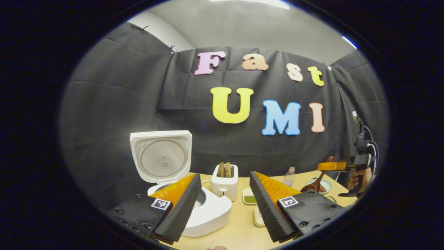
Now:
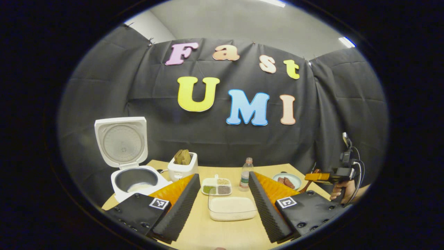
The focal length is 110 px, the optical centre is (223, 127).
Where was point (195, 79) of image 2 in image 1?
[229, 90]
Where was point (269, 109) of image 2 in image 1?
[300, 119]
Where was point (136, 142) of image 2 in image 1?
[179, 157]
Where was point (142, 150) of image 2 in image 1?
[184, 165]
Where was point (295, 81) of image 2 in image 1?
[321, 88]
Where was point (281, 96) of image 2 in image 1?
[310, 105]
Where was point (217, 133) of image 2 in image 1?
[253, 144]
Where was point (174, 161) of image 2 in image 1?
[218, 175]
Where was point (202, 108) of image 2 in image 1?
[238, 120]
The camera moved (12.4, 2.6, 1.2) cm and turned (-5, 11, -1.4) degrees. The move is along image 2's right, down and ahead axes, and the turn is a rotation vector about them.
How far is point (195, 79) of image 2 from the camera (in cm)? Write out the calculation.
Match in image 1: (229, 90)
Lens distortion: too large to triangulate
Estimated depth: about 82.6 cm
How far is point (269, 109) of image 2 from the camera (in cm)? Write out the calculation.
Match in image 1: (300, 119)
Lens distortion: too large to triangulate
Estimated depth: about 87.8 cm
